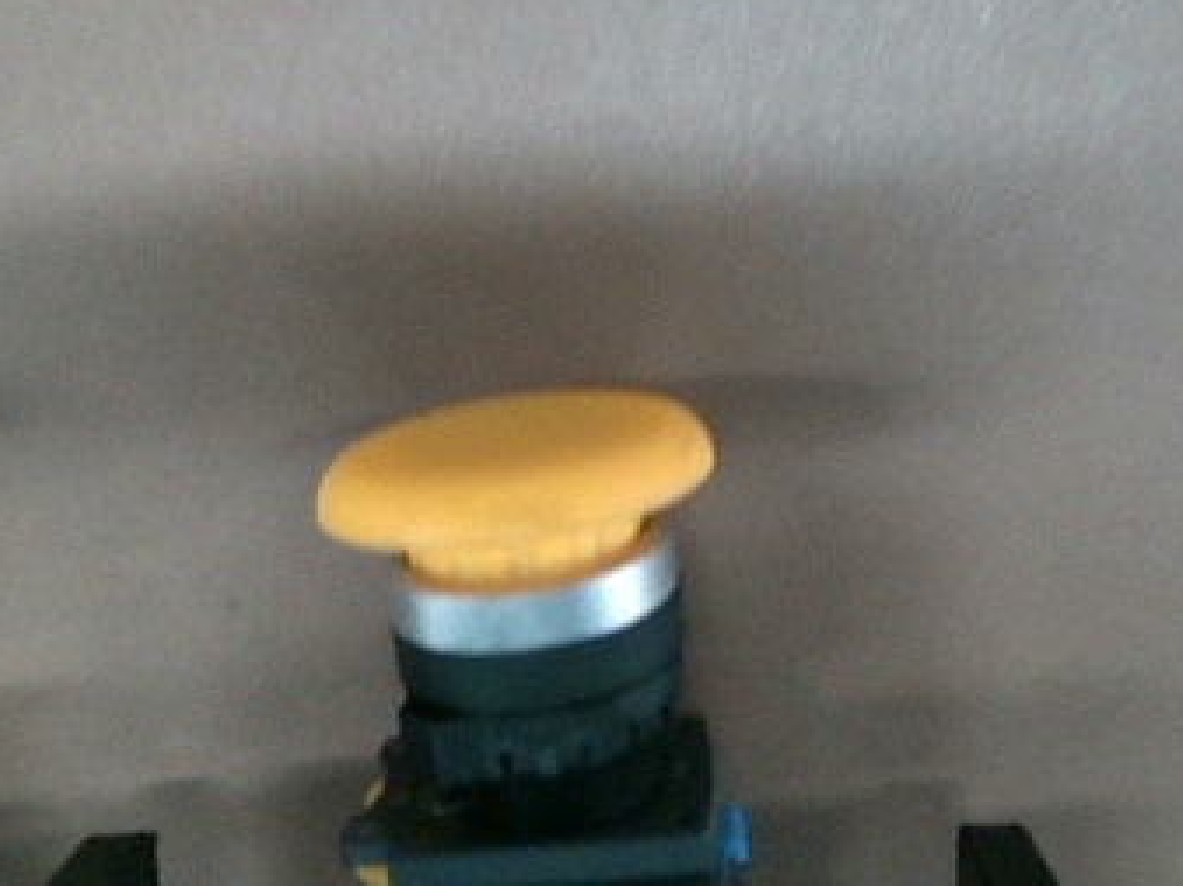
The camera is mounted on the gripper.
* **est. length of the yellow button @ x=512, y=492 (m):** 0.038
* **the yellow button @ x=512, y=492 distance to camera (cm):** 12.8
